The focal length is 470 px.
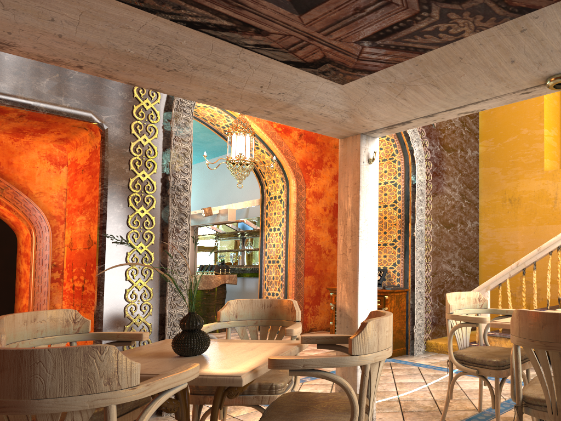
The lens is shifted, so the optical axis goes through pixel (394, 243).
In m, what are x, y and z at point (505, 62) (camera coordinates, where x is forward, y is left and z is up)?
(2.45, -0.57, 0.95)

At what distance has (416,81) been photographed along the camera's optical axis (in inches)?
108

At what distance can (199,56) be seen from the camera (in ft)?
7.86

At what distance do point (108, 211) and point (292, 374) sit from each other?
309 cm

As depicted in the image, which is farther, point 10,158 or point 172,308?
point 10,158

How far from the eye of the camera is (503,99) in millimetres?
2912

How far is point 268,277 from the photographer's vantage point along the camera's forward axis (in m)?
10.0

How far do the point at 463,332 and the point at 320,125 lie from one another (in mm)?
2302

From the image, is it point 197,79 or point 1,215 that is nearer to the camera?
point 197,79

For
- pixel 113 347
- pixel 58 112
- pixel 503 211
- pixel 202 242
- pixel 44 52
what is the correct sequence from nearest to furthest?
pixel 113 347 < pixel 44 52 < pixel 58 112 < pixel 503 211 < pixel 202 242

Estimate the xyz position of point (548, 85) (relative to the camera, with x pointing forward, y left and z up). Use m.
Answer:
(2.60, -0.85, 0.88)

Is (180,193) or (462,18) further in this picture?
(180,193)

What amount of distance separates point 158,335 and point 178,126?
206cm

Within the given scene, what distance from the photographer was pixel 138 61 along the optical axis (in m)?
2.33

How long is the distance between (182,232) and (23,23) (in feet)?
9.34

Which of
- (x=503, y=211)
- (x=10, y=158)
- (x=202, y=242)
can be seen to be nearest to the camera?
(x=10, y=158)

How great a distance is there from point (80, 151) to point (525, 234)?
6650 mm

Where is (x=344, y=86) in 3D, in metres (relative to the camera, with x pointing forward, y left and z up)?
(2.93, 0.32, 0.99)

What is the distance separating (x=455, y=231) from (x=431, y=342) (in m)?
2.05

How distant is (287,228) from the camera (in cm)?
965

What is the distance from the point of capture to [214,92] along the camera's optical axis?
277 cm

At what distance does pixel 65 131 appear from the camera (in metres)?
4.43

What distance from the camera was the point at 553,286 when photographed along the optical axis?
7.95m
